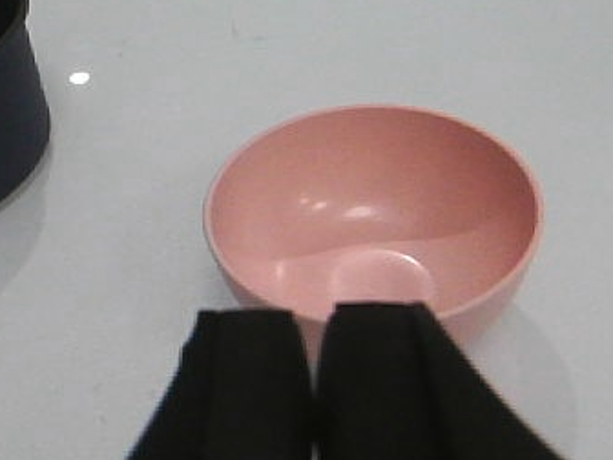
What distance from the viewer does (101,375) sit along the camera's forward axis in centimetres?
37.8

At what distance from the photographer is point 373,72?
0.539 meters

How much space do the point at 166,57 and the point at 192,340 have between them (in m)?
0.481

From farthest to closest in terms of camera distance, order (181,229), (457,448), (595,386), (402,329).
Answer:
1. (181,229)
2. (595,386)
3. (402,329)
4. (457,448)

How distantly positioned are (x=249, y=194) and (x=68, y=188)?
127mm

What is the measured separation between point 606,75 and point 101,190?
11.61 inches

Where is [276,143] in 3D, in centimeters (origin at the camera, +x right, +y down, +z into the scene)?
(-1.3, -3.9, 39.8)

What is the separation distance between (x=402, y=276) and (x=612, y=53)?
239 mm

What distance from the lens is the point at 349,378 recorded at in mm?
95

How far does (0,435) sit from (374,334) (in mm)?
292

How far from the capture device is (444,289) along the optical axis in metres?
0.381

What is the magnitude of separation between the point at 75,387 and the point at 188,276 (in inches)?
2.82

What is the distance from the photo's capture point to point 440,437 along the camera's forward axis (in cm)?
8.7

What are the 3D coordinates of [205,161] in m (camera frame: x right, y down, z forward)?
(-0.054, -0.037, 0.480)

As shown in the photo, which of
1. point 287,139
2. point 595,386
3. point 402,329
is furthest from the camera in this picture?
point 287,139

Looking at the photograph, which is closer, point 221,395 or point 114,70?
point 221,395

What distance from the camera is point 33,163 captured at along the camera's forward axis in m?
0.473

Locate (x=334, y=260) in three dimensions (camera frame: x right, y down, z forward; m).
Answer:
(0.012, 0.013, 0.401)

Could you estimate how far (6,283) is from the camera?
419 millimetres

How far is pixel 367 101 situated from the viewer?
20.30 inches

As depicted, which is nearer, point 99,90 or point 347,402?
point 347,402

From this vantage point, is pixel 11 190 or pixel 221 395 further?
pixel 11 190

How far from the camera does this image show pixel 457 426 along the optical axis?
8.8 cm
